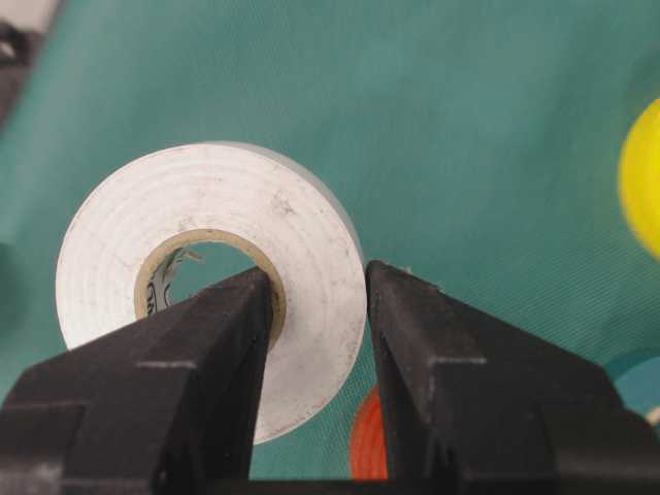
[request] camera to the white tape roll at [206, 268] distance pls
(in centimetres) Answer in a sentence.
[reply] It's roughly 23.2 cm from the lens.
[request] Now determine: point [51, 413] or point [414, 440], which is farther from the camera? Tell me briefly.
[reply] point [414, 440]
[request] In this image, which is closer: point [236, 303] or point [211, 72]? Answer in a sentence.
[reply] That would be point [236, 303].
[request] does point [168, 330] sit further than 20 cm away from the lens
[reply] No
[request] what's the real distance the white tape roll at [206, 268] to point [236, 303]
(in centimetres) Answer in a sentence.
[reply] The distance is about 11.2 cm.
